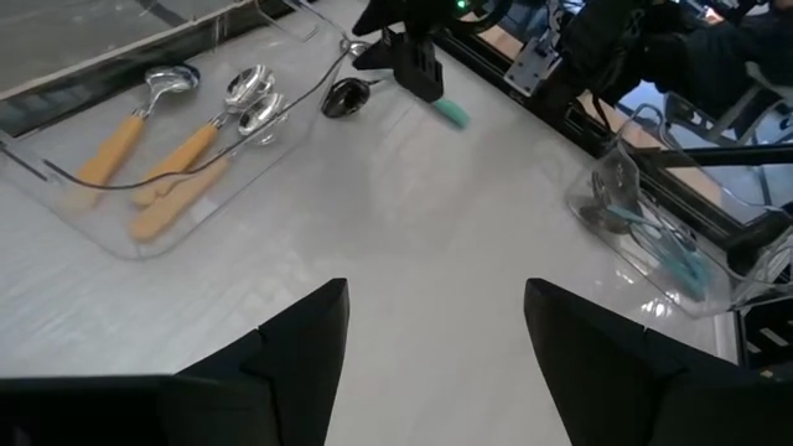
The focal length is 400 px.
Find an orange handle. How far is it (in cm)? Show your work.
Position in the image: (155, 218)
Edges: (133, 236), (228, 160)
Apparent size = sqrt((228 - 133)^2 + (236 - 160)^2) = 122 px
True size: about 10.6 cm
Distance from the camera = focal length * true size / apparent size = 400 * 10.6 / 122 = 34.8 cm
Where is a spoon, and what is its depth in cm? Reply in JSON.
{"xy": [252, 84], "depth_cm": 41.1}
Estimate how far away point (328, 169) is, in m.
0.42
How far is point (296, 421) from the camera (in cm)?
6.9
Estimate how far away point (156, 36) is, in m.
0.40
